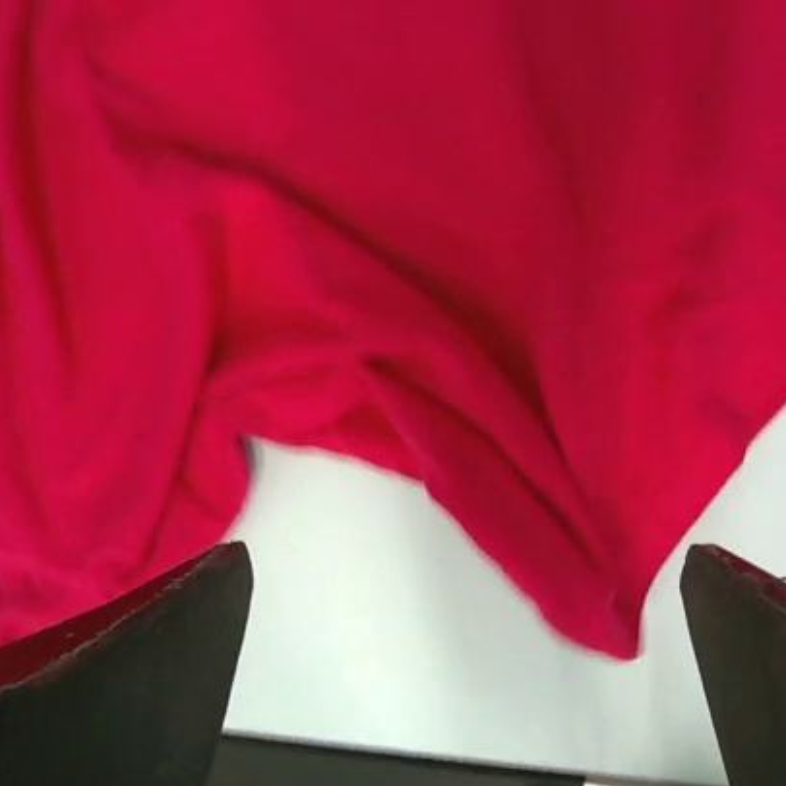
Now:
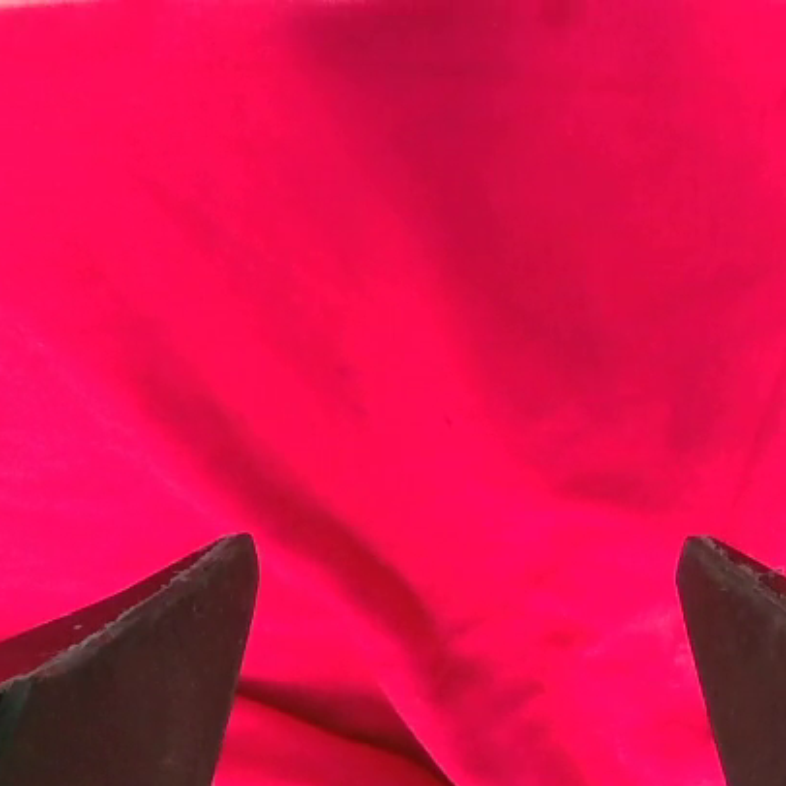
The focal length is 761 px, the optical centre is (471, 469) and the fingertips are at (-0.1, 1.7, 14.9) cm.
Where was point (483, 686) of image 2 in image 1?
[604, 322]
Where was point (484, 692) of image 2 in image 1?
[603, 327]
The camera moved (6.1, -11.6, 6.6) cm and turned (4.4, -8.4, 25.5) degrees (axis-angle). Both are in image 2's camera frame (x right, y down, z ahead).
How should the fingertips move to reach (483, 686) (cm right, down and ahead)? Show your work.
Same point in image 1: (604, 322)
Lens distortion: small
Without the rotation = (604, 322) rotated by (-4.4, 8.4, -25.5) degrees = (650, 309)
Parallax in y = 309 − 686 = -377 px
Pixels from centre = 309 − 469 = -160 px
Depth = (focal length × move down − pixels from centre × move ahead) / parallax = (761 × (-11.6) − (-160) × 6.6) / (-377) = (-8827.6 − (-1056)) / (-377) = -7771.6 / (-377) = 20.6 cm
Right of the camera = (x − centre x) × depth / focal length = (483 − 471) × 20.6 / 761 = 0.3 cm
Down from the camera = (y − centre y) × depth / focal length = (686 − 469) × 20.6 / 761 = 5.9 cm
Offset = (right, down, depth) − fingertips = (0.3, 5.9, 20.6) − (-0.1, 1.7, 14.9) = (0.4, 4.2, 5.7) cm
Is that point where the fingertips would close? no
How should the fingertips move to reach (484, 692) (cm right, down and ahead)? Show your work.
Same point in image 1: (603, 327)
Lens distortion: small
Without the rotation = (603, 327) rotated by (-4.4, 8.4, -25.5) degrees = (652, 313)
Parallax in y = 313 − 692 = -379 px
Pixels from centre = 313 − 469 = -156 px
Depth = (focal length × move down − pixels from centre × move ahead) / parallax = (761 × (-11.6) − (-156) × 6.6) / (-379) = (-8827.6 − (-1029.6)) / (-379) = -7798 / (-379) = 20.6 cm
Right of the camera = (x − centre x) × depth / focal length = (484 − 471) × 20.6 / 761 = 0.4 cm
Down from the camera = (y − centre y) × depth / focal length = (692 − 469) × 20.6 / 761 = 6.0 cm
Offset = (right, down, depth) − fingertips = (0.4, 6.0, 20.6) − (-0.1, 1.7, 14.9) = (0.5, 4.3, 5.7) cm
Is that point where the fingertips would close? no
